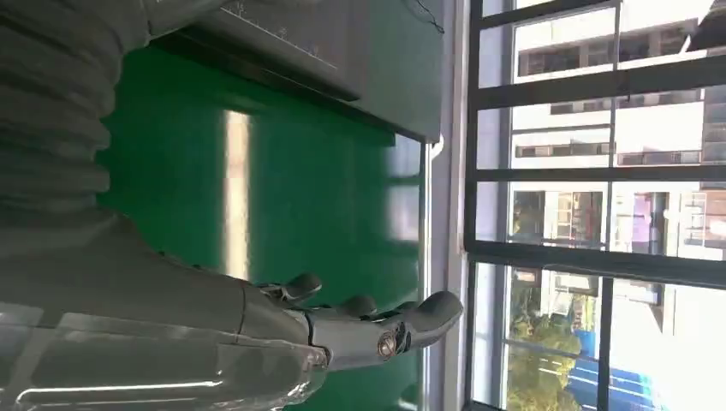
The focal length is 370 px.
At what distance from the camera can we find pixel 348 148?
0.54 m

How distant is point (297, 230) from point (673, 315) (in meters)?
2.18

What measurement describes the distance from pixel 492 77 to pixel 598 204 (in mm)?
989

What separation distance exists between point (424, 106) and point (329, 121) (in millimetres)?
236

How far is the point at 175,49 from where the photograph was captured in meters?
0.32

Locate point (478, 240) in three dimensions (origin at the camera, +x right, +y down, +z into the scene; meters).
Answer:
(0.731, 0.205, 2.361)

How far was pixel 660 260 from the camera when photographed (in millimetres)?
1837

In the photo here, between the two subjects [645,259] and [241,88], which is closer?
[241,88]

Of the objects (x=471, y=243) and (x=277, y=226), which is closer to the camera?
(x=277, y=226)

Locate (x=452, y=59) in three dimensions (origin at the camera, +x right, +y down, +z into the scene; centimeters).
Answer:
(56.6, -94.6, 234.9)

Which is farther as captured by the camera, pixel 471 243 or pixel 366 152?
pixel 471 243

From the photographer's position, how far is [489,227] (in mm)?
2360

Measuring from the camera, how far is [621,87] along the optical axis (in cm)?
194.3

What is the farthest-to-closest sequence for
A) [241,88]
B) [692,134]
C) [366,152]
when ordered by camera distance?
[692,134] > [366,152] > [241,88]

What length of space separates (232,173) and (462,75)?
2235 millimetres

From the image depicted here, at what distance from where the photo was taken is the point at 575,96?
2070mm

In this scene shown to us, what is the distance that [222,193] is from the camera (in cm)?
37.4

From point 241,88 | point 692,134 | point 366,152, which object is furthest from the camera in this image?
point 692,134

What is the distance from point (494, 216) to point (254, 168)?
2.16 m

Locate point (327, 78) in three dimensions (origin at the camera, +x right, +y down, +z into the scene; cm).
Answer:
(-3.9, -14.0, 40.0)

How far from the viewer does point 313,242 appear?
492mm

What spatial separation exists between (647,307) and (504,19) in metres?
1.82

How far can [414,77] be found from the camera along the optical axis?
0.63 metres
